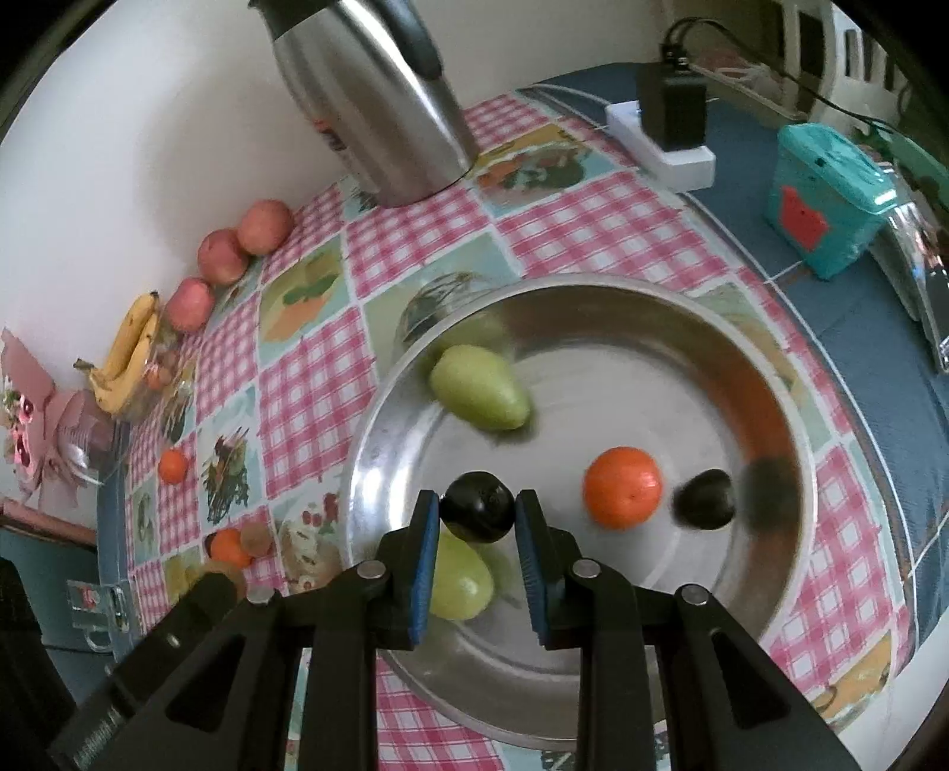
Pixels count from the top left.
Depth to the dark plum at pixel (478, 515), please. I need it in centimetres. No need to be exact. 11 cm
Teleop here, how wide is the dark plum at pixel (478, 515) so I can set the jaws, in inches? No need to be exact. 1 in
